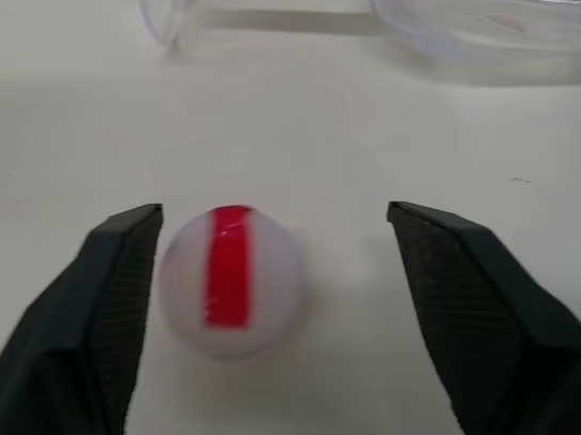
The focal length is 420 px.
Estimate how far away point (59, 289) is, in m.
0.064
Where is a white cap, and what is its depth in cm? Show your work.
Location: (232, 279)
Edge pixels: (187, 343), (277, 224)
Size in the image = √((277 − 187)² + (343 − 224)²) = 149 px
Actual size ≈ 3.4 cm
Distance = focal length × actual size / size in the image = 420 × 3.4 / 149 = 9.6 cm
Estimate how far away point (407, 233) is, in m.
0.091
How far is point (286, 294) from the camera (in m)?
0.092
